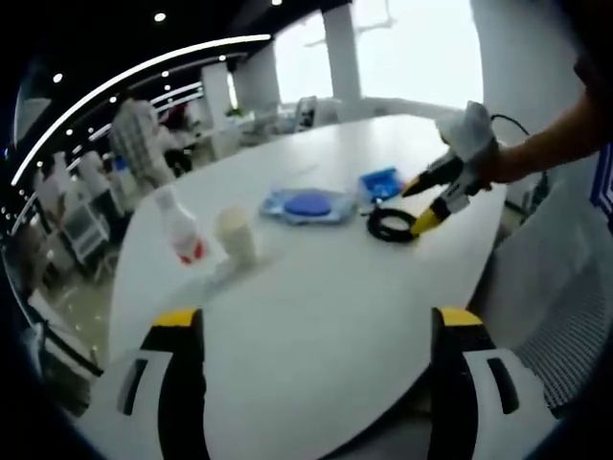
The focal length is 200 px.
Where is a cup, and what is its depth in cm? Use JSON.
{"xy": [233, 232], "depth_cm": 29.0}
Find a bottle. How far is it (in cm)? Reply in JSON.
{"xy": [186, 240], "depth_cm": 24.8}
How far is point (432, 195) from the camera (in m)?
0.446
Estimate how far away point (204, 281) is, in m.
0.315
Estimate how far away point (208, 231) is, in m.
0.441
